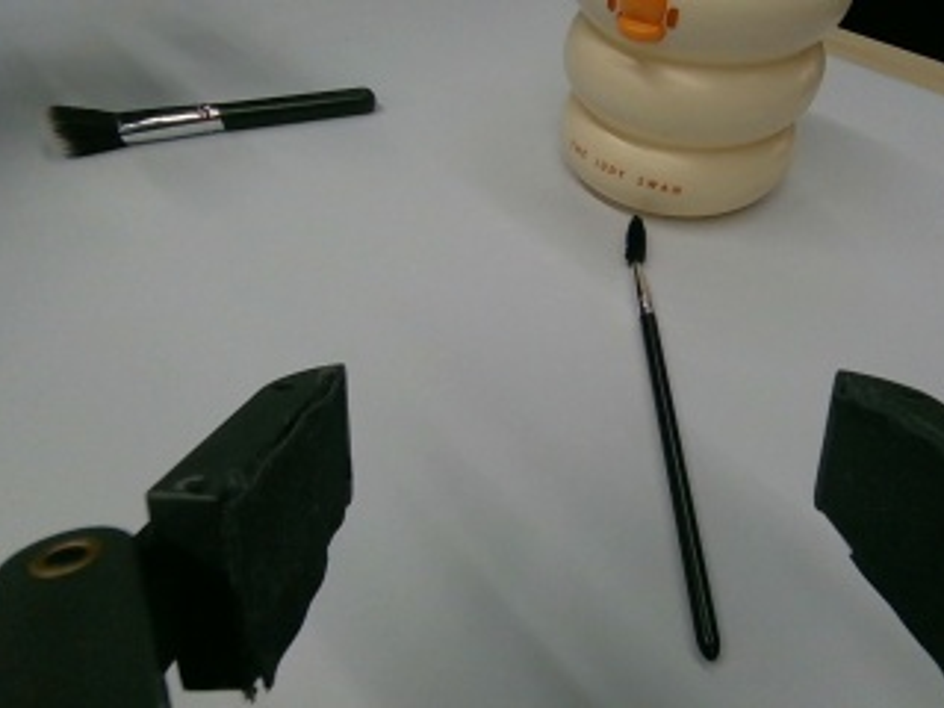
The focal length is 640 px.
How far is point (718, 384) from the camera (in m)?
0.21
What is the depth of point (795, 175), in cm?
28.4
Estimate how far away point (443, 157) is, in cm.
29.6
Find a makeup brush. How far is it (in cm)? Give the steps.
Location: (92, 131)
Edge pixels: (55, 132), (364, 113)
Size in the image = sqrt((364 - 55)^2 + (132 - 113)^2) = 310 px
True size: about 13.9 cm
Depth = focal length * true size / size in the image = 640 * 13.9 / 310 = 28.7 cm
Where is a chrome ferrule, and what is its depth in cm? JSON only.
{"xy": [146, 125], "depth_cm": 30.0}
